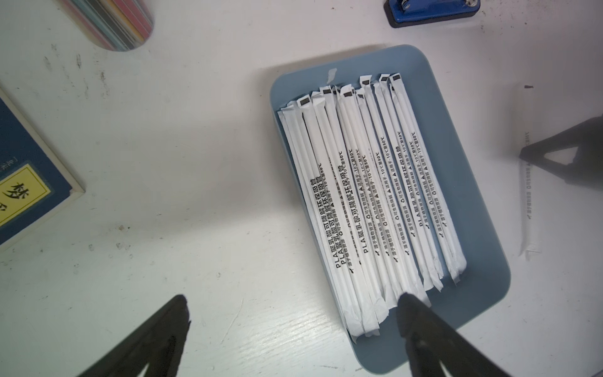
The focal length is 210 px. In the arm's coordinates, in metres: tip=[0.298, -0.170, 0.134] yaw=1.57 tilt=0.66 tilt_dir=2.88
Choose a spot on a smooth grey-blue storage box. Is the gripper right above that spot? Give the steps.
Smooth grey-blue storage box: pixel (437, 130)
Where the gripper would land: (275, 259)
Gap right in the picture ≈ 0.183 m
Gap up in the picture ≈ 0.131 m
Picture right, in the arm's axes = (cos(yaw), sin(yaw)) = (cos(1.57), sin(1.57)) = (0.001, 1.000)
Picture up, in the arm's axes = (-sin(yaw), cos(yaw)) = (-1.000, 0.001)
Move = gap right * picture right + gap up * picture up = 0.183 * (0.001, 1.000) + 0.131 * (-1.000, 0.001) = (-0.131, 0.183) m
Target = tip + move = (0.298, -0.170) + (-0.131, 0.183) = (0.167, 0.013) m
Distance to move = sqrt((-0.131)^2 + 0.183^2) = 0.225 m
Lined up (within 0.02 m)? 0.225 >= 0.02, so no
